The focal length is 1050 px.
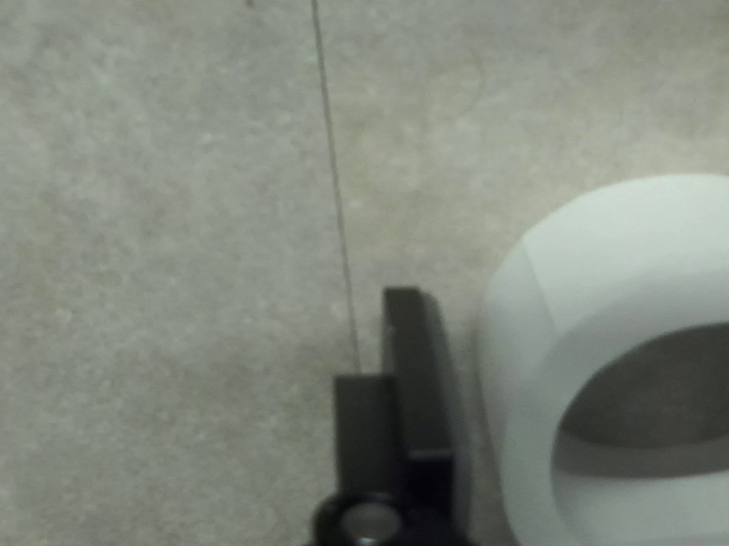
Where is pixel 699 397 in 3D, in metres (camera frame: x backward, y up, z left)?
(-0.184, -0.022, -0.059)

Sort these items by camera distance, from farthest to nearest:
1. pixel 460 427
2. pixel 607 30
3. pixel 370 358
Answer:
pixel 370 358, pixel 607 30, pixel 460 427

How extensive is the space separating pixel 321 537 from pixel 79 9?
96mm

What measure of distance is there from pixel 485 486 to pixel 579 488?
2.4cm

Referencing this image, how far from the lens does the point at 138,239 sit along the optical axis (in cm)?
17.4

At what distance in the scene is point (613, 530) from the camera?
164 mm

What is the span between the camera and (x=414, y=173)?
169mm

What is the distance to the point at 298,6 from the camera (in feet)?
0.523

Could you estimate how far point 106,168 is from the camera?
0.555ft

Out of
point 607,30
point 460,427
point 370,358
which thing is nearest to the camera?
point 460,427

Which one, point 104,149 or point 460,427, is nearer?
point 460,427

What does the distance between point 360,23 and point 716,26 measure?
54 millimetres

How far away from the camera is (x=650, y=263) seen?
0.464 ft

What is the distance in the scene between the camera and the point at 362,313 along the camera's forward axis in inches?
7.02

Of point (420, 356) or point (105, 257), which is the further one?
point (105, 257)

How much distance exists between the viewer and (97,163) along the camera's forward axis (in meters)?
0.169

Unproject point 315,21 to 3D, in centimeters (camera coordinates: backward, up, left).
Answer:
(-16.0, 3.8, 0.7)

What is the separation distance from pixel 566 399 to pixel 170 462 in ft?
0.266

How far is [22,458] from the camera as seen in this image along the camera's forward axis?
0.625ft

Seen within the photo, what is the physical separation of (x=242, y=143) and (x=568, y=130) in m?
0.052

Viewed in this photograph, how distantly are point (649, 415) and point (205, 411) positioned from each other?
7.9 centimetres

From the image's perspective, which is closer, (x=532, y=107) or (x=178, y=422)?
(x=532, y=107)

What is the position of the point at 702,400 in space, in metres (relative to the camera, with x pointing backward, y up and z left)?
(-0.184, -0.022, -0.059)
